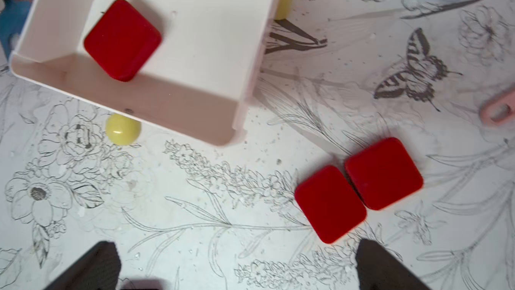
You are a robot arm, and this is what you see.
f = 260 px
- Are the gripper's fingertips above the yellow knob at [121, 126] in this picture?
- No.
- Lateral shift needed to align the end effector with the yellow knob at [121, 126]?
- 10 centimetres left.
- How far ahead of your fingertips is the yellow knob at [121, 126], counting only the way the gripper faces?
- 12 centimetres.
